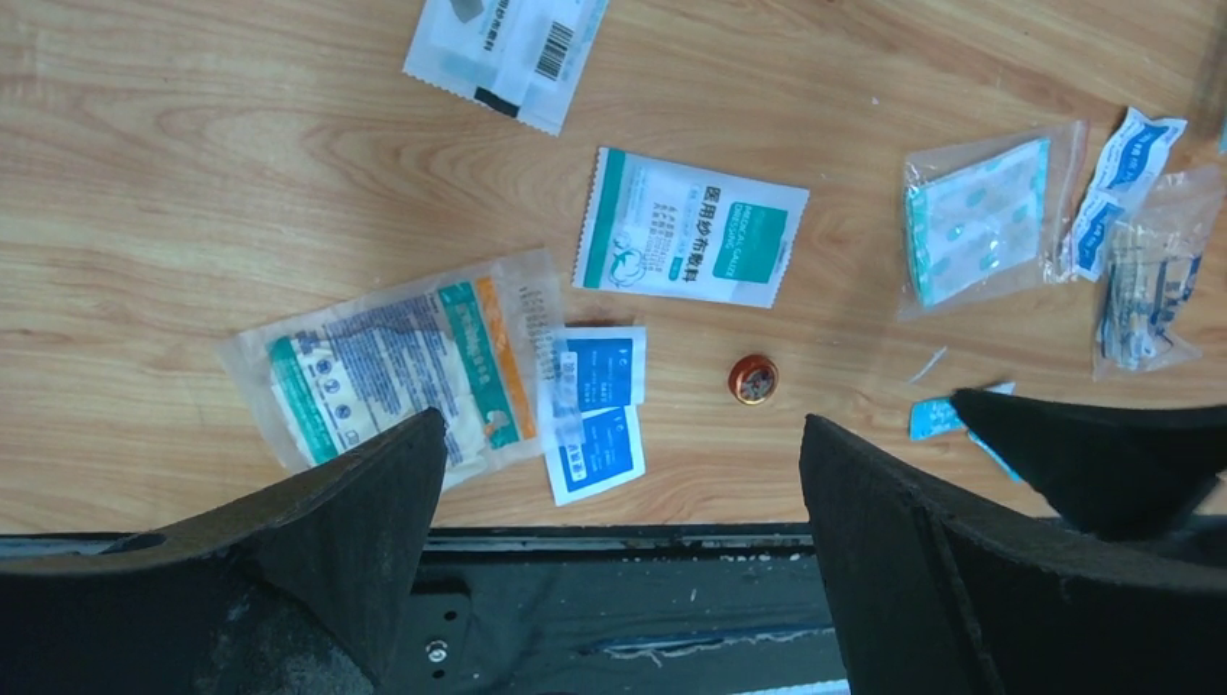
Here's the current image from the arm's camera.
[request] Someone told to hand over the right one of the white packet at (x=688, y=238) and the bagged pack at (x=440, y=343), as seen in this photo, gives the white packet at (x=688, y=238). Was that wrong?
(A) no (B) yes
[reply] (A) no
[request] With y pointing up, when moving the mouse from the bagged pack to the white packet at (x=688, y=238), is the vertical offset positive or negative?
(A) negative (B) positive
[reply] (B) positive
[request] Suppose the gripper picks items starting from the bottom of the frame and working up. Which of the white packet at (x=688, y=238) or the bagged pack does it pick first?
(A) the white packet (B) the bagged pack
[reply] (B) the bagged pack
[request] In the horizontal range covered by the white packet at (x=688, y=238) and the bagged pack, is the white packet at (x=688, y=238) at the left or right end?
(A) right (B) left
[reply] (A) right
